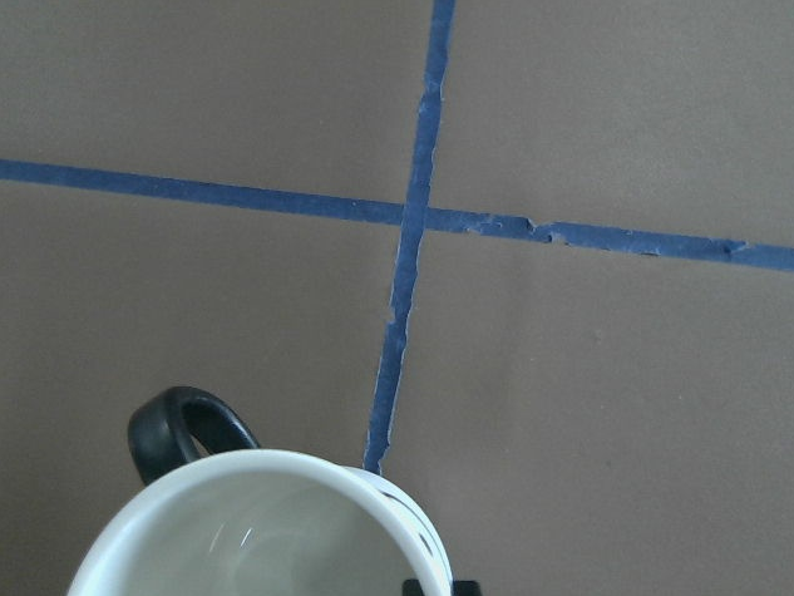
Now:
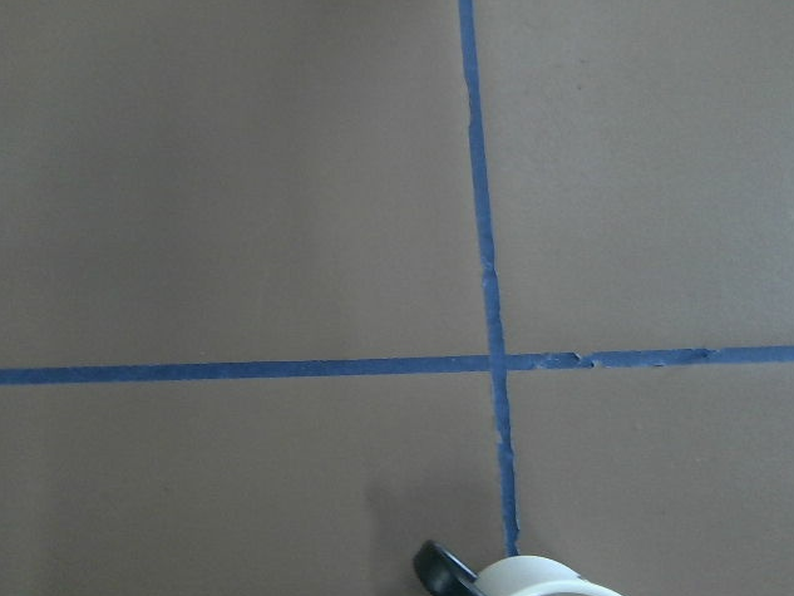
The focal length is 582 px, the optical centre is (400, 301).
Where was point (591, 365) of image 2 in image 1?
[548, 239]
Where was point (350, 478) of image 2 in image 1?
[183, 333]
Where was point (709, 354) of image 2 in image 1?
[734, 249]
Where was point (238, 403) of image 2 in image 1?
[71, 216]
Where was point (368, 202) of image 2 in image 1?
out of view
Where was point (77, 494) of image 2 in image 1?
out of view
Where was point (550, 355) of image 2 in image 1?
[491, 217]
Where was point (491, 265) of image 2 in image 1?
[436, 85]
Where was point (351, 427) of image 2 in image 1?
[200, 268]
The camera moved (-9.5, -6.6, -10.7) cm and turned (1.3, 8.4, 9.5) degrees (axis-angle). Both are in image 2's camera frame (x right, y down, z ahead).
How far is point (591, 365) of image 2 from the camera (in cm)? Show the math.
Same point in image 1: (548, 239)
Lens distortion: small
Without the rotation = (548, 239) rotated by (-1.3, -8.4, -9.5) degrees = (449, 238)
Parallax in x = 449 - 591 = -142 px
Pixels from centre = 449 - 400 = 49 px
Depth = (focal length × move right - pixels from centre × move ahead) / parallax = (582 × (-9.5) - 49 × (-10.7)) / (-142) = (-5529 - (-524.3)) / (-142) = -5004.7 / (-142) = 35.2 cm
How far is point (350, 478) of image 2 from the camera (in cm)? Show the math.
Same point in image 1: (183, 333)
Lens distortion: small
Without the rotation = (183, 333) rotated by (-1.3, -8.4, -9.5) degrees = (89, 394)
Parallax in x = 89 - 350 = -261 px
Pixels from centre = 89 - 400 = -311 px
Depth = (focal length × move right - pixels from centre × move ahead) / parallax = (582 × (-9.5) - (-311) × (-10.7)) / (-261) = (-5529 - 3327.7) / (-261) = -8856.7 / (-261) = 33.9 cm
